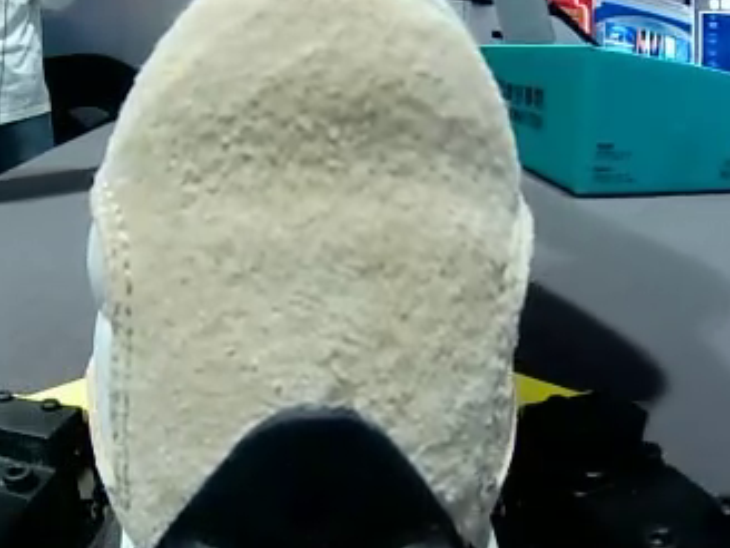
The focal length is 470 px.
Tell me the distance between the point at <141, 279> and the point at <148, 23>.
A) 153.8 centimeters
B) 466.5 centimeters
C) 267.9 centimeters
C
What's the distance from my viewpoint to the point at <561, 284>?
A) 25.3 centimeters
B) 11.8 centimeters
A
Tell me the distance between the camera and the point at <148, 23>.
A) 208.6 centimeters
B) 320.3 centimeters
A
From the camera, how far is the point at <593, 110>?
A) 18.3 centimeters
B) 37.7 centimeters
B
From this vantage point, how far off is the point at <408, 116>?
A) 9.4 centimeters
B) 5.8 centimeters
B
